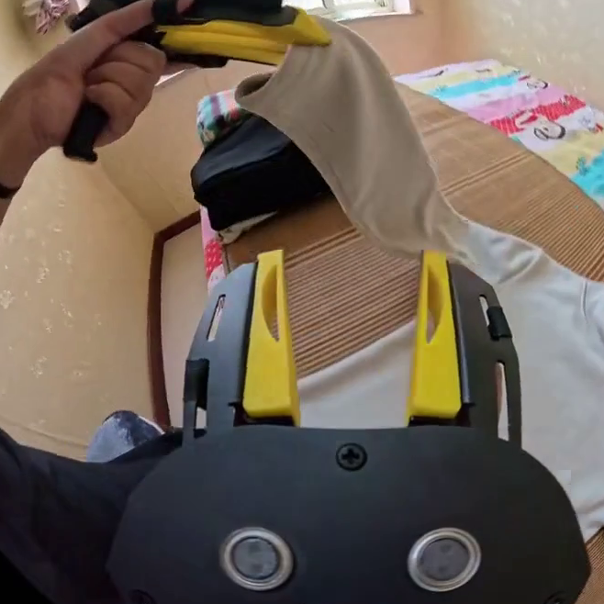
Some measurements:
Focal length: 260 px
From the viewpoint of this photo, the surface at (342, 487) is 46 millimeters away.
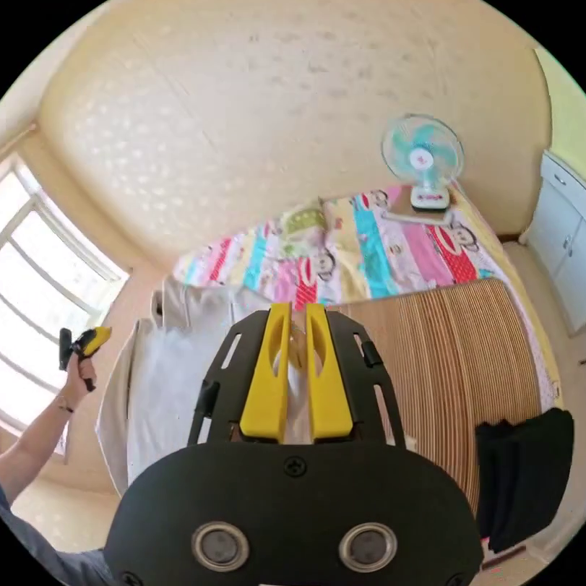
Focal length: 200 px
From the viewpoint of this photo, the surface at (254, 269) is 1249 millimeters away.
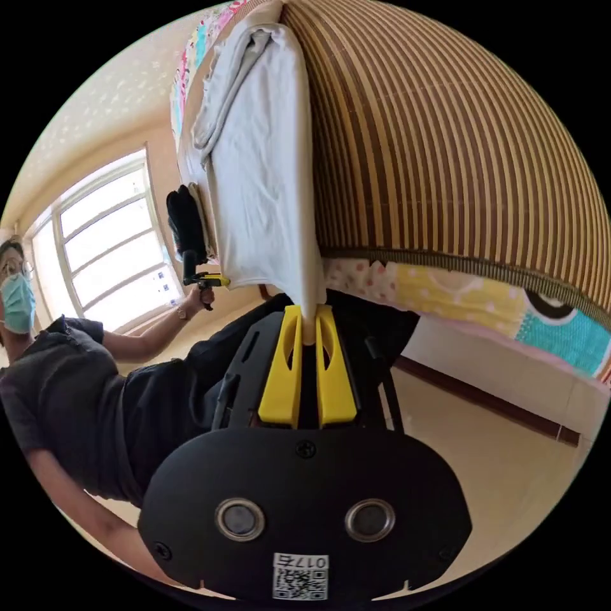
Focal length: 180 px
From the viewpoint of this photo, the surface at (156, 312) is 1754 millimeters away.
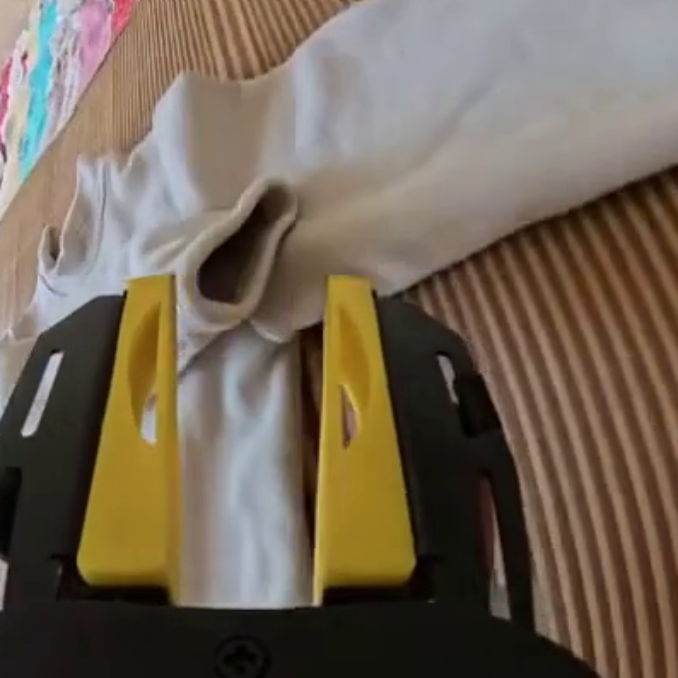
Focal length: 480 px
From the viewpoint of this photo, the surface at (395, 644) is 51 millimeters away.
